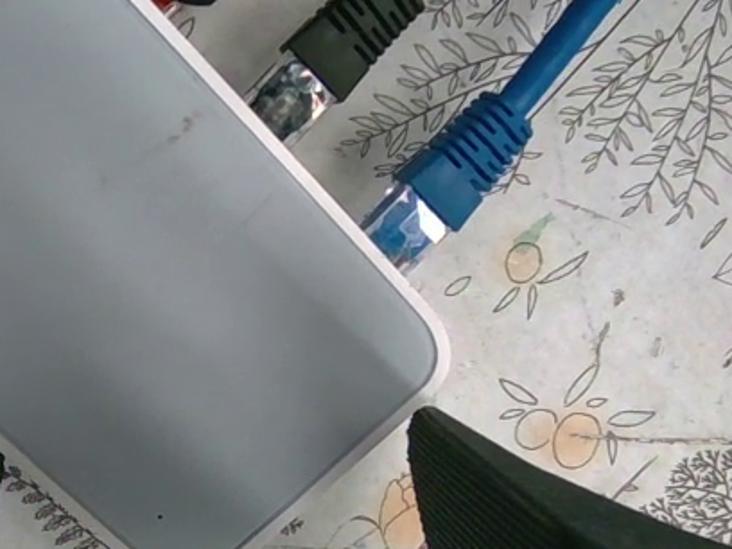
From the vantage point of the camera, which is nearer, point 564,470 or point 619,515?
point 619,515

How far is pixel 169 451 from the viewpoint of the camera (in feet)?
0.421

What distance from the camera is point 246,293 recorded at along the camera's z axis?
0.419 ft

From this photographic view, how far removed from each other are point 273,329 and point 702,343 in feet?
0.336

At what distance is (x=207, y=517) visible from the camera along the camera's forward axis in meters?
0.132

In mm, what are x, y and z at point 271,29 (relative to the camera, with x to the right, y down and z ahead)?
(-18, -46, 146)

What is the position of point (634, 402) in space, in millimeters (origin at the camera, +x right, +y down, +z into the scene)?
(57, 28, 180)

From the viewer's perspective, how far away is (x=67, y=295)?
0.119 metres

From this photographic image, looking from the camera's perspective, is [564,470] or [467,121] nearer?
[467,121]

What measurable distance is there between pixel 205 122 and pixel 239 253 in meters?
0.022

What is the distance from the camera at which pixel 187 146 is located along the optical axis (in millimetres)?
121

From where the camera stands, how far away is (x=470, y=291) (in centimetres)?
16.5

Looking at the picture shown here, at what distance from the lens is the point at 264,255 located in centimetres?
12.8

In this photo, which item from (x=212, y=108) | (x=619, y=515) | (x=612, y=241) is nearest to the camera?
(x=619, y=515)

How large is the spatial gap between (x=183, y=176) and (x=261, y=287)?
22mm

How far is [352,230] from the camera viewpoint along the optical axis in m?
0.132

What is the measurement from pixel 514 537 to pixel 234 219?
2.49 inches

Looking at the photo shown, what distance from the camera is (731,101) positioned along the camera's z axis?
0.578 ft

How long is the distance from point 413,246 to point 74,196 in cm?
6.0

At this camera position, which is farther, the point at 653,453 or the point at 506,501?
the point at 653,453

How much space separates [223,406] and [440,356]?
0.039 metres

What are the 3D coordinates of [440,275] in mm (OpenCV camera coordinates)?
(14, 0, 163)

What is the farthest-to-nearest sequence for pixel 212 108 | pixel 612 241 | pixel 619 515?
pixel 612 241, pixel 212 108, pixel 619 515
